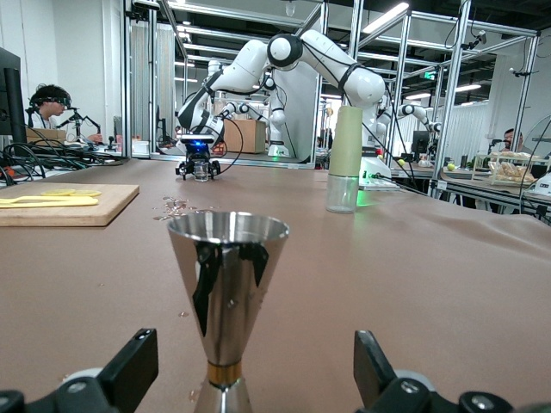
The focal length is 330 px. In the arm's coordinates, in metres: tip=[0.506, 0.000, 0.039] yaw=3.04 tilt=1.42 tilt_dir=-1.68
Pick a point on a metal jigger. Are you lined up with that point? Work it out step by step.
Metal jigger: at (228, 251)
Where the gripper would land if it went straight down: (257, 336)
Gap right in the image ≈ -0.011 m
Gap up in the image ≈ -0.034 m, after correcting for the viewing angle (in raw pixels, the point is above the landing spot)
Image right, in the arm's axes = (cos(yaw), sin(yaw)) = (cos(3.04), sin(3.04)) = (-0.995, 0.101)
Image up, in the arm's axes = (-sin(yaw), cos(yaw)) = (-0.101, -0.995)
Move = gap right × image right + gap up × image up = -0.011 × (-0.995, 0.101) + (-0.034) × (-0.101, -0.995) = (0.014, 0.033) m
New position = tip + move = (0.506, 0.000) + (0.014, 0.033) = (0.520, 0.033) m
Length of the move = √(0.014² + 0.033²) = 0.036 m
Lined up (within 0.02 m)? 0.036 ≥ 0.02, so no
